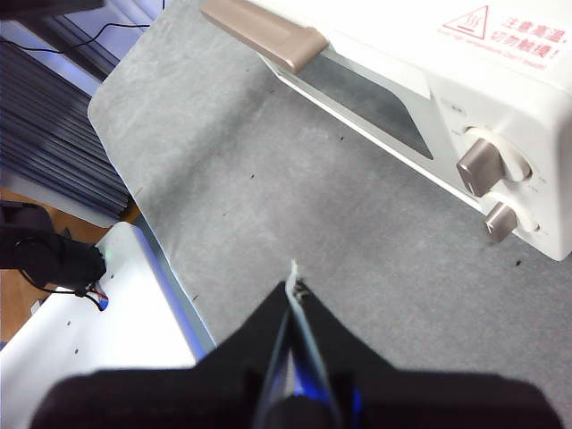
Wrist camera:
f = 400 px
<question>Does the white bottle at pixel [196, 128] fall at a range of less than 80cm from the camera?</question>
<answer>I can't find the white bottle in this picture.</answer>
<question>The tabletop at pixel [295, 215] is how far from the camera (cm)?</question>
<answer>I'd estimate 43.9cm.</answer>
